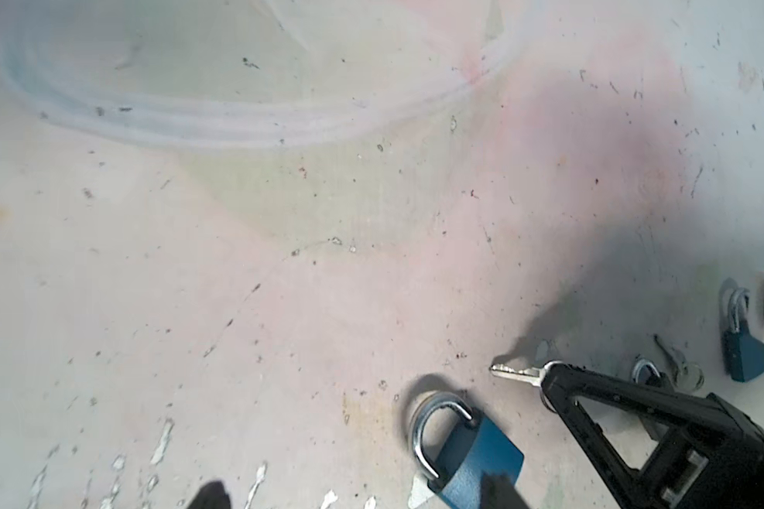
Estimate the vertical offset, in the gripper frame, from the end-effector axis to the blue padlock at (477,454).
134 mm down
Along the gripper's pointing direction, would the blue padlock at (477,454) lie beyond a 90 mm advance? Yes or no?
yes
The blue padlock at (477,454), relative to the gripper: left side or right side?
right
